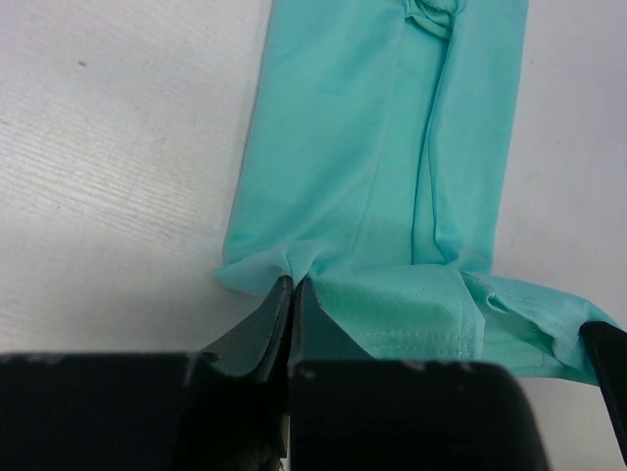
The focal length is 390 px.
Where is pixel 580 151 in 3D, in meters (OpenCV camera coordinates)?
(0.289, -0.095, 0.410)

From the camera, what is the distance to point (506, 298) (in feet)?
0.71

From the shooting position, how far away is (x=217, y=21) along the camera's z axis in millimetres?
227

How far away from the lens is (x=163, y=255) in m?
0.21

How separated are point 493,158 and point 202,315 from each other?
26.9 cm

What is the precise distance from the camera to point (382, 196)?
0.28 metres

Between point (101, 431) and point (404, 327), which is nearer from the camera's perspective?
point (101, 431)

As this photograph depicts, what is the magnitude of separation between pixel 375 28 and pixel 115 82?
0.18 meters

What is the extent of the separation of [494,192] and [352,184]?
0.15 metres

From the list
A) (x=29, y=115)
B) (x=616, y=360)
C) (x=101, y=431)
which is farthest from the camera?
(x=616, y=360)

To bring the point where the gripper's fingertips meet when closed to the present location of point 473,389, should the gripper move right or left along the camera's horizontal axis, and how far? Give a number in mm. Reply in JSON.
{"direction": "right", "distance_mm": 18}

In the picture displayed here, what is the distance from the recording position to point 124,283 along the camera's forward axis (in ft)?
0.68

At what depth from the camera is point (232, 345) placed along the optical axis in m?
0.08

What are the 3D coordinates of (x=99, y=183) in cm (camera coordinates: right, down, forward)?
(-11.0, -2.9, 19.9)

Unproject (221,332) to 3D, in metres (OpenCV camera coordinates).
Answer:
(-0.054, 0.055, 0.231)

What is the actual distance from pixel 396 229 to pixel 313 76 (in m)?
0.12

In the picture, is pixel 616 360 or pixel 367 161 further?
pixel 367 161

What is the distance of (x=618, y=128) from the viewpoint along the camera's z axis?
446mm

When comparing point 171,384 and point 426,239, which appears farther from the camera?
point 426,239

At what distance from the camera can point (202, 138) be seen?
22.3 centimetres

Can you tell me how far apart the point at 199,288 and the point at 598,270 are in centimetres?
44.0

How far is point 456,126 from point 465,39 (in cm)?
6.8

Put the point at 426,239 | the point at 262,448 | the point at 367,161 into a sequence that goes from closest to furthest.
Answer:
the point at 262,448
the point at 367,161
the point at 426,239

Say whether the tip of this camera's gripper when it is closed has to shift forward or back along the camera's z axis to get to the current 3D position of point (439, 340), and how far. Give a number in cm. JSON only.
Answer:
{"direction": "forward", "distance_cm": 4.6}

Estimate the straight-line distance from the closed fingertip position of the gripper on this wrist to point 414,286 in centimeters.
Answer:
7.2

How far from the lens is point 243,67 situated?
0.768ft

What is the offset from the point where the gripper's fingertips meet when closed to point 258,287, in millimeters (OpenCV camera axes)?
(-26, 10, 73)
